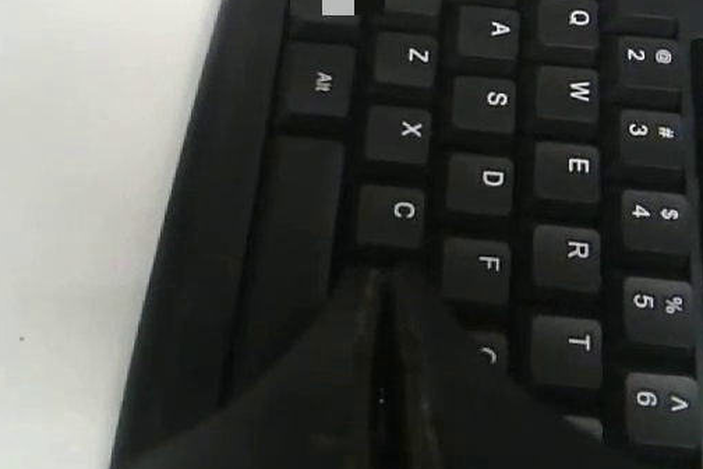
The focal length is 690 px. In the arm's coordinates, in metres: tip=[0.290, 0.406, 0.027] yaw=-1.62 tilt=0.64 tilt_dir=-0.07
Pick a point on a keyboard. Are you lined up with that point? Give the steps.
Keyboard: at (526, 92)
Going straight down, the gripper lands at: (378, 354)
Gap right in the picture: about 0.033 m
Gap up in the picture: about 0.060 m
Picture right, in the arm's axes = (cos(yaw), sin(yaw)) = (cos(-1.62), sin(-1.62)) = (-0.049, -0.999)
Picture up, in the arm's axes = (-sin(yaw), cos(yaw)) = (0.999, -0.049)
Move = gap right * picture right + gap up * picture up = 0.033 * (-0.049, -0.999) + 0.060 * (0.999, -0.049) = (0.058, -0.036) m
New position = tip + move = (0.290, 0.406) + (0.058, -0.036) = (0.348, 0.370) m
Distance to move = sqrt(0.058^2 + (-0.036)^2) = 0.068 m
Lined up (within 0.02 m)? 0.068 >= 0.02, so no
